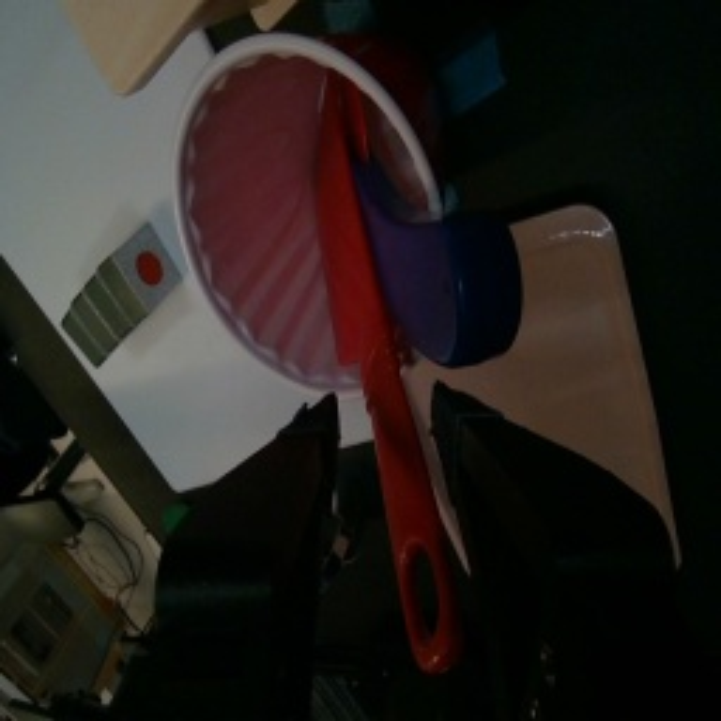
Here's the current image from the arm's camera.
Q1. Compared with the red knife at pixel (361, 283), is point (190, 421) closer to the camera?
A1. no

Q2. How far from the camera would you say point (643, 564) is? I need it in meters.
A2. 0.070 meters

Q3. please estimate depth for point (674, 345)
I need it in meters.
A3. 0.227 meters

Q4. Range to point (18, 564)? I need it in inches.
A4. 81.8 inches

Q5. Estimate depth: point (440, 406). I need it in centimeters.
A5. 13.4 centimeters

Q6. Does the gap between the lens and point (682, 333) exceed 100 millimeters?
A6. yes

